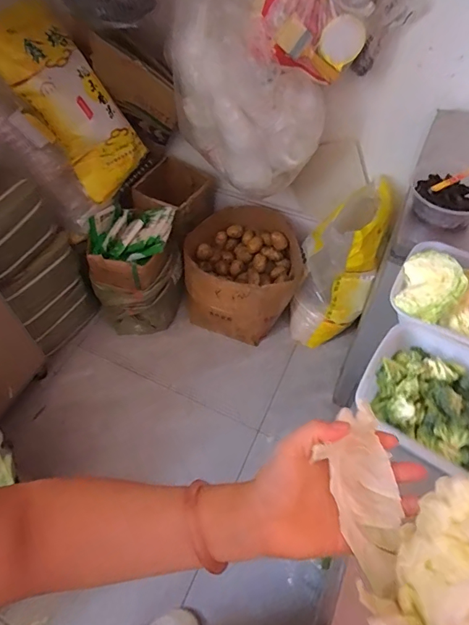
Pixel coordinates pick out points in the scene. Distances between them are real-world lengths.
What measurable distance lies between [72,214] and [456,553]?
1.576 meters

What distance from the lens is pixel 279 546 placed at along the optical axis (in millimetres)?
362

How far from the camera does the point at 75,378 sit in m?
1.650

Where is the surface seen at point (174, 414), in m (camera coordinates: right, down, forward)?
(-0.234, 0.389, 1.644)

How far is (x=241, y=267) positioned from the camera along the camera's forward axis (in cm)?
181.7

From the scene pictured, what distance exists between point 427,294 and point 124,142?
1.286 metres

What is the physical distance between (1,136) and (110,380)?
38.43 inches

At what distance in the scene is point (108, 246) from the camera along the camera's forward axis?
1.584 m

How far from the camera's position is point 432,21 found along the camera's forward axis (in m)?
1.074

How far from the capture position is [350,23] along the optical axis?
1.010 meters

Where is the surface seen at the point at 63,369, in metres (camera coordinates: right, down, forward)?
(-0.683, 0.222, 1.658)

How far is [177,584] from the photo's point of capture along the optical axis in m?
1.286

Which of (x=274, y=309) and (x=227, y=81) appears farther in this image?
(x=274, y=309)

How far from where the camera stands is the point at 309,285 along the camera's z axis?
1.595 meters

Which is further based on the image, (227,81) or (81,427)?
(81,427)

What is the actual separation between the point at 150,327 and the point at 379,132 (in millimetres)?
1143

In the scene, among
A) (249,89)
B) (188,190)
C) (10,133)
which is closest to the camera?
(249,89)

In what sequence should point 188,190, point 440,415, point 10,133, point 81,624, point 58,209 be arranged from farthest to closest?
point 188,190 > point 58,209 > point 10,133 > point 81,624 > point 440,415

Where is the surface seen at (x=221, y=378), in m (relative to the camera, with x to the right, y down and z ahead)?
(-0.056, 0.269, 1.744)

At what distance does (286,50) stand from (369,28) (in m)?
0.239

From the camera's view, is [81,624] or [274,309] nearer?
[81,624]

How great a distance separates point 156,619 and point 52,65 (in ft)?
5.906

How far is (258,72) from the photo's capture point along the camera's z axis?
104.4cm
